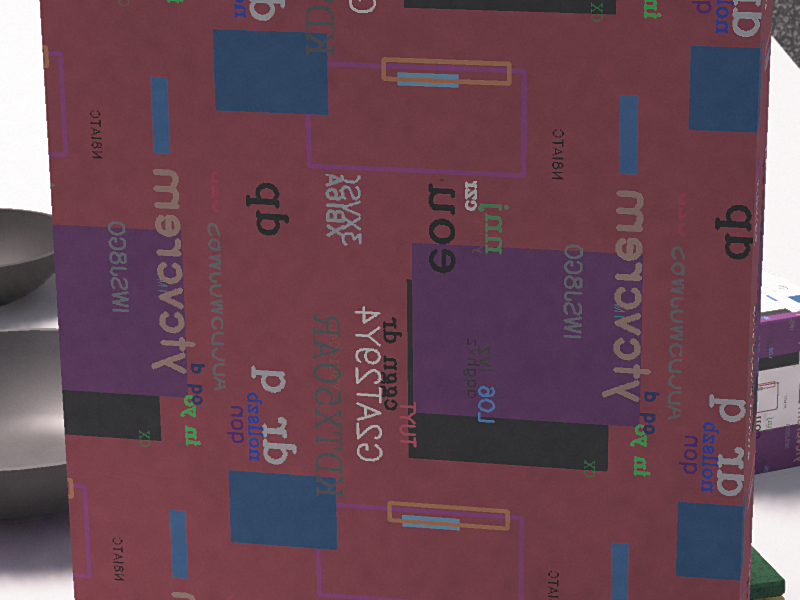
<question>Are the camera and the point at (55, 400) separated by more than 0.5 m?</question>
<answer>yes</answer>
<question>Depth estimate for the point at (599, 507), please. Answer in meters. Just the number.</question>
<answer>0.77</answer>
<question>How far away from the viewer does the point at (70, 240) sit, in meters? Just the number.</question>
<answer>0.77</answer>
<question>Seen from the camera, which is farther off, the point at (31, 47) or the point at (281, 297)?</question>
<answer>point at (31, 47)</answer>
<question>What's the depth to the point at (57, 431), in meters? Just the number.</question>
<answer>1.11</answer>
